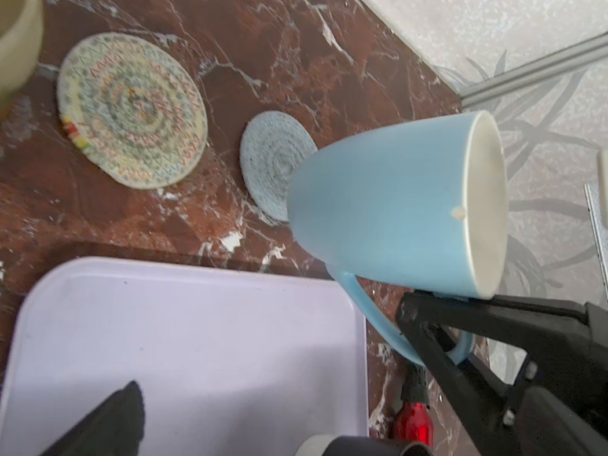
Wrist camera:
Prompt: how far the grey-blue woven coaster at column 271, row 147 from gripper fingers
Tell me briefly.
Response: Approximately 30.2 cm.

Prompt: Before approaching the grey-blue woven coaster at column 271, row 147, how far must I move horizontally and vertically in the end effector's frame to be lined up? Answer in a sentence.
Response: The in-plane displacement from the gripper axis to the grey-blue woven coaster at column 271, row 147 amounts to 5.2 cm to the left and 4.8 cm down.

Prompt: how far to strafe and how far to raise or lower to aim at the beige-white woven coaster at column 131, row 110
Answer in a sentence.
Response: Move 13.8 cm to the left and 1.0 cm up.

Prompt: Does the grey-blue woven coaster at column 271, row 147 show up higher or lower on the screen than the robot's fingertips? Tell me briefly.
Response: The grey-blue woven coaster at column 271, row 147 is higher in the picture.

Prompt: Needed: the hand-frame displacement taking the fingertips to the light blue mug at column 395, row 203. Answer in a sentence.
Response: The light blue mug is 3.0 cm to the right, 0.5 cm up and 8.9 cm forward.

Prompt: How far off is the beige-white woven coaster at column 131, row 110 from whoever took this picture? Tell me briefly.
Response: About 27.9 cm from the camera.

